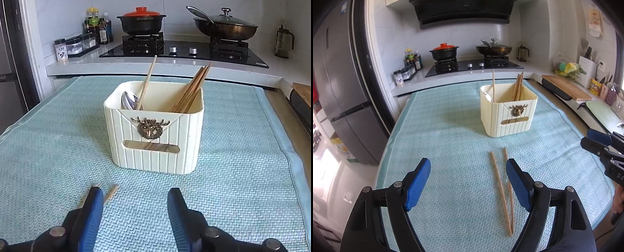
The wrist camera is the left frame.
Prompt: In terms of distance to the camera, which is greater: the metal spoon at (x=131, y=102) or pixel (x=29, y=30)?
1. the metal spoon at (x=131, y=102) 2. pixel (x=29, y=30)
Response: 2. pixel (x=29, y=30)

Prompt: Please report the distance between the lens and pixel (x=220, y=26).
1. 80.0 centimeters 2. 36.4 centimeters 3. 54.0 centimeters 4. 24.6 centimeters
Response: 1. 80.0 centimeters

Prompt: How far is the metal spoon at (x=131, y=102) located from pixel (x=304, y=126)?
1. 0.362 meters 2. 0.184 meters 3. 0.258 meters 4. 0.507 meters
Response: 4. 0.507 meters

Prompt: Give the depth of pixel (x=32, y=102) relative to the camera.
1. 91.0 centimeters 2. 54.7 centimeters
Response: 1. 91.0 centimeters

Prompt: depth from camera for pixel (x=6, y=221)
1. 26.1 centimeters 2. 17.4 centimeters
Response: 1. 26.1 centimeters

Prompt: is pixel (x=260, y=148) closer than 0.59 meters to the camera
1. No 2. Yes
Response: 2. Yes

